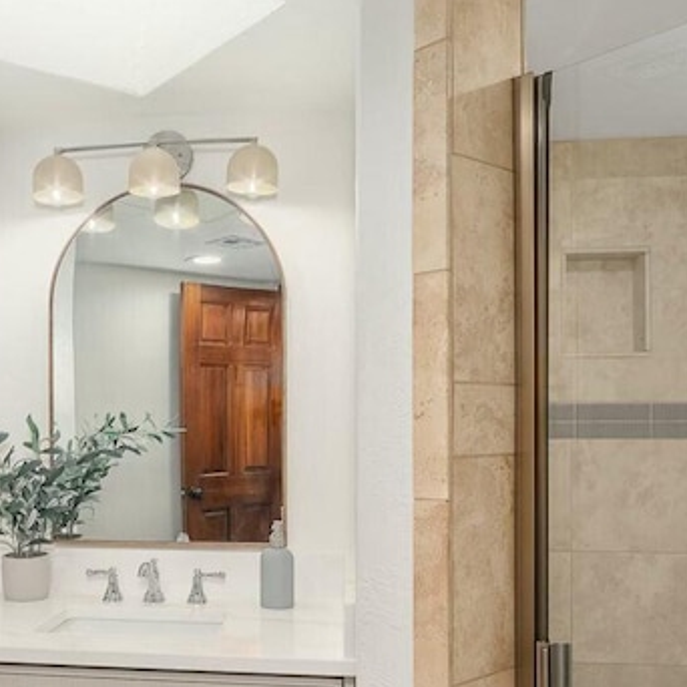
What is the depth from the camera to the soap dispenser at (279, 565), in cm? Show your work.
Edge pixels: (277, 519), (276, 611)
Actual span parallel to the image plane ≈ 24.0 cm
Apparent span = √((277 − 276)² + (611 − 519)²) = 92 px
Focal length ≈ 860 px
Distance from the camera = focal length × actual span ÷ apparent span = 860 × 24.0 ÷ 92 = 224.3 cm
